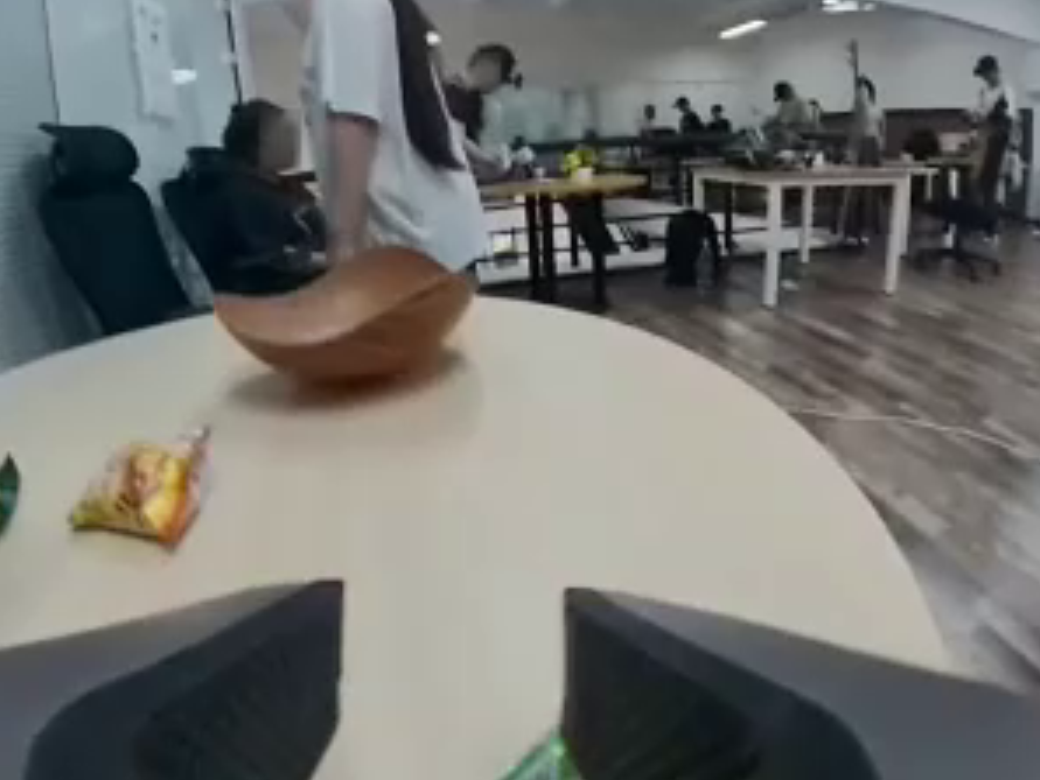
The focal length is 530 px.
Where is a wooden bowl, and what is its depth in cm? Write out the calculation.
Location: (379, 320)
Endpoints: (254, 352), (475, 284)
Size in the image = sqrt((475 - 254)**2 + (352 - 284)**2) = 231 px
Real size ~ 18.1 cm
Distance from the camera = focal length * real size / size in the image = 530 * 18.1 / 231 = 41.5 cm
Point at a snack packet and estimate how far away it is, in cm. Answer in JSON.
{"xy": [145, 491], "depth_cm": 26.6}
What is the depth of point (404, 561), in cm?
24.9
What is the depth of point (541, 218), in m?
3.059
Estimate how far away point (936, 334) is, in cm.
206.2
